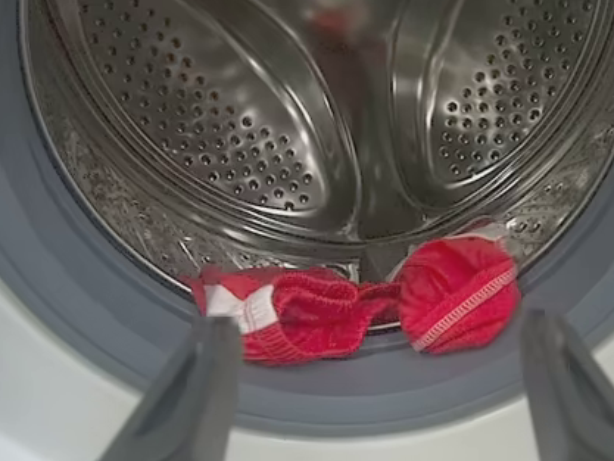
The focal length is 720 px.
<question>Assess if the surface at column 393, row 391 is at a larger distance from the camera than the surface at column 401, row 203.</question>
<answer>no</answer>
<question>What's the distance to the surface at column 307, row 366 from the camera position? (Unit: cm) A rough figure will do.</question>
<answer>40 cm</answer>
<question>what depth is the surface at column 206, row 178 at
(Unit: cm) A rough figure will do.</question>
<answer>72 cm</answer>
